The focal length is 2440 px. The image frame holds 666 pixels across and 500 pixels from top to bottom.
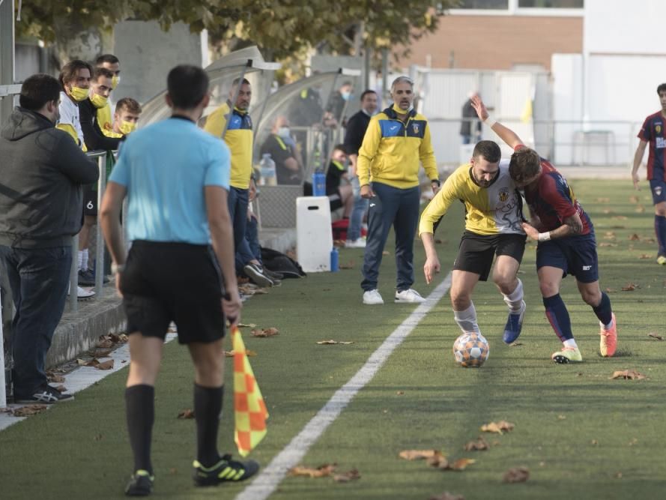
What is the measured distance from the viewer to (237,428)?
1129 centimetres

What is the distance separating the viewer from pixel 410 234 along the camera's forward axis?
22611 mm

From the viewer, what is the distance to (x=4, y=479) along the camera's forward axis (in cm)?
1158

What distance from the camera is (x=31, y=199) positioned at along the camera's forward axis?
48.0ft

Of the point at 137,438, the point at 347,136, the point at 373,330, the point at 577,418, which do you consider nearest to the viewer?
the point at 137,438

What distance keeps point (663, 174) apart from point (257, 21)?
10743mm

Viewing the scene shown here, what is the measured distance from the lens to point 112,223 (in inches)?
421

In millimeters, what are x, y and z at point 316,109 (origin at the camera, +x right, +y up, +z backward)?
(-258, 2189, -38181)

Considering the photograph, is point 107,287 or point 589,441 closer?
point 589,441

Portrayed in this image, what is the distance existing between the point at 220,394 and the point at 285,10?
88.5ft

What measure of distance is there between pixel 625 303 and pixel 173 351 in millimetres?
5810

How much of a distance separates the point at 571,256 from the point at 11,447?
5326 mm

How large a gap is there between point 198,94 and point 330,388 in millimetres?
4697

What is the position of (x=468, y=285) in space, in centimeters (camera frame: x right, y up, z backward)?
(93, -25, -1678)

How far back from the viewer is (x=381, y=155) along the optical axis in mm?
22571

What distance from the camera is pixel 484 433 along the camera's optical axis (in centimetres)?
1268

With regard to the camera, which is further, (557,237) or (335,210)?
(335,210)

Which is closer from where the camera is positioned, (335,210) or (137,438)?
(137,438)

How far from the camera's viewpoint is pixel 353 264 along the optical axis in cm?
2911

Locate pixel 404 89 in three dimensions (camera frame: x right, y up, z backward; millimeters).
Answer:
(655, 1460, -22239)

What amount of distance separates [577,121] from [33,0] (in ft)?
163

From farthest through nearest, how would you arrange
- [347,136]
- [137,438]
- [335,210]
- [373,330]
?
[335,210] > [347,136] > [373,330] > [137,438]

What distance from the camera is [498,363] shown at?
16.6m
